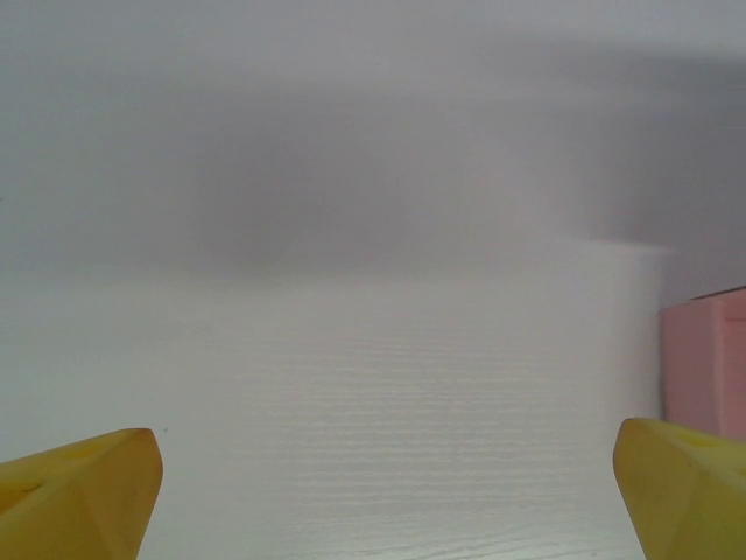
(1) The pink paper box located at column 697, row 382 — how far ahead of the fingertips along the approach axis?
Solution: Looks like 112 mm.
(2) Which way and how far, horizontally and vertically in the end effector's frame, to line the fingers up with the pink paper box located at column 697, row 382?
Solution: Shift 158 mm right and 71 mm down.
